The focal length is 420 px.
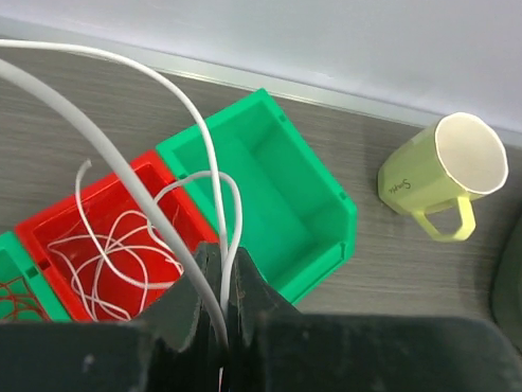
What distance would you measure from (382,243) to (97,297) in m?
0.302

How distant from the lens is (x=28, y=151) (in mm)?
374

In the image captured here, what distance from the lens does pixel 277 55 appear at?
47.7 cm

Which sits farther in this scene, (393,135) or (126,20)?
(393,135)

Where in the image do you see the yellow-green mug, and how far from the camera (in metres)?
(445, 173), 0.381 metres

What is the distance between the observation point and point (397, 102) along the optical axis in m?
0.555

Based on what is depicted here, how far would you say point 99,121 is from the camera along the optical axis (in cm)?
40.4

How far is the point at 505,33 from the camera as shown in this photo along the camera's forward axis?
43.6 centimetres

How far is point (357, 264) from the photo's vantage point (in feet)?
1.478

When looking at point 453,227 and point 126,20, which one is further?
point 453,227

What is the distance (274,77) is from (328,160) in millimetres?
120

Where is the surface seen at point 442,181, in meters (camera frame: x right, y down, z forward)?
(0.164, -0.014, 0.389)

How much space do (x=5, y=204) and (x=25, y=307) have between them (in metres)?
0.093

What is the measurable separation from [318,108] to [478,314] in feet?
0.972

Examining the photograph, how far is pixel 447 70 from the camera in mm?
494

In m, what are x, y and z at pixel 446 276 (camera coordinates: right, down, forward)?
(0.210, 0.091, 0.483)

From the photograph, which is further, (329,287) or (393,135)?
(393,135)

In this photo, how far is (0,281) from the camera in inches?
12.30
